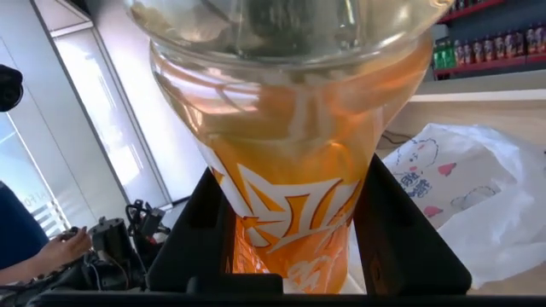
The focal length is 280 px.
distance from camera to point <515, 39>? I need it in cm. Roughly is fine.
189 cm

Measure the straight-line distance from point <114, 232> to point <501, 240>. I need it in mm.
535 mm

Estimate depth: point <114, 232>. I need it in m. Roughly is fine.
0.48 m

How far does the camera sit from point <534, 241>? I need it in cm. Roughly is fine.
25 cm

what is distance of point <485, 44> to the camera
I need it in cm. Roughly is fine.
202 cm

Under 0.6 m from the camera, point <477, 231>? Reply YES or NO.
YES

